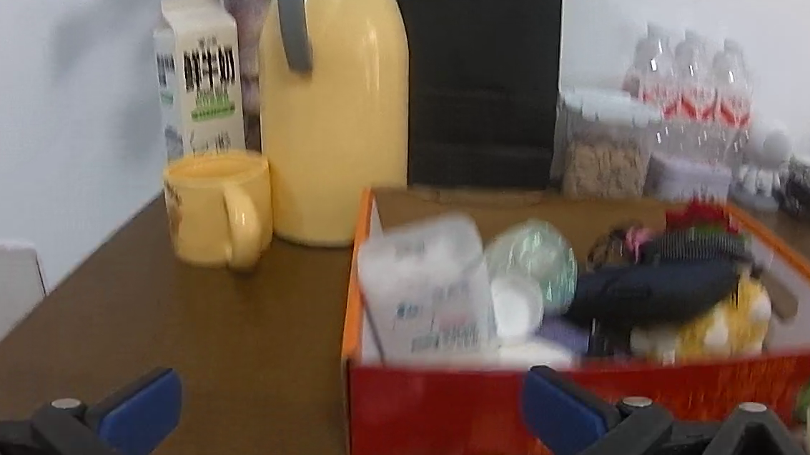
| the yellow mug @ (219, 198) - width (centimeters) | 9.1 |
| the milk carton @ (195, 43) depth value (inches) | 19.9 |
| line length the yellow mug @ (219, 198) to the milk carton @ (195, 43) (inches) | 7.6 |
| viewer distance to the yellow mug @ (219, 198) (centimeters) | 42.5 |
